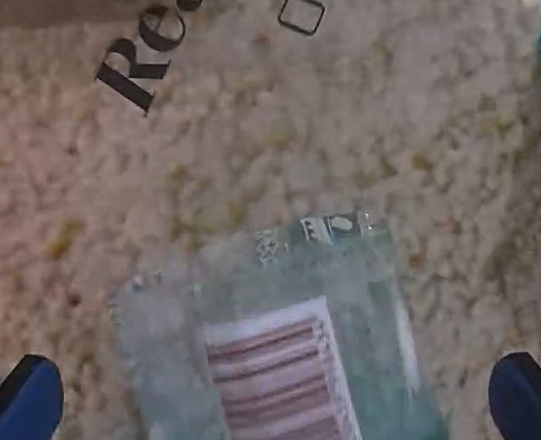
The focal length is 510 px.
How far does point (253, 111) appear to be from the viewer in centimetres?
13.8

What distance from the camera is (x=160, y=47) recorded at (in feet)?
0.45

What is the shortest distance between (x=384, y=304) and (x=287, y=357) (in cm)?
2.1

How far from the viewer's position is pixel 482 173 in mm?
142

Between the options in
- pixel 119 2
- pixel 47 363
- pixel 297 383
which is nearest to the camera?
pixel 297 383

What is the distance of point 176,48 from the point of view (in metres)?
0.14

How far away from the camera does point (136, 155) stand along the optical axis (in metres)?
0.14

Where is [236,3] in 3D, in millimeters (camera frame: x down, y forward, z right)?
(-62, 138, -10)

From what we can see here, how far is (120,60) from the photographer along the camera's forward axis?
136 mm

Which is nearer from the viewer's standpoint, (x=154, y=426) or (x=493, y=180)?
(x=154, y=426)

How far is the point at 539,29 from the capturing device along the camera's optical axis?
143 mm

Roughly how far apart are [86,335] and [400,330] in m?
0.09

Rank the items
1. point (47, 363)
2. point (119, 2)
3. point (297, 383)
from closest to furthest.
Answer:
1. point (297, 383)
2. point (47, 363)
3. point (119, 2)

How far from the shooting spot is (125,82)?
136 mm

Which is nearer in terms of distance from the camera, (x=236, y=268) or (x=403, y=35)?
(x=236, y=268)

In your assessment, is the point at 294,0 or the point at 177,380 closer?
the point at 177,380

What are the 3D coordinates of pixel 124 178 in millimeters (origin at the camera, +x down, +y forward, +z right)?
(-11, 137, -40)

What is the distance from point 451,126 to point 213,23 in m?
0.07

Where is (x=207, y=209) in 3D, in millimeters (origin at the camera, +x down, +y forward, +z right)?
(-3, 138, -17)

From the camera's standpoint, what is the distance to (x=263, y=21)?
138 mm

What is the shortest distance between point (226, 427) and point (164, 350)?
17mm

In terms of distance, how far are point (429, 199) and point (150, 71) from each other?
0.286 ft

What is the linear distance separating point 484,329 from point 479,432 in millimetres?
35
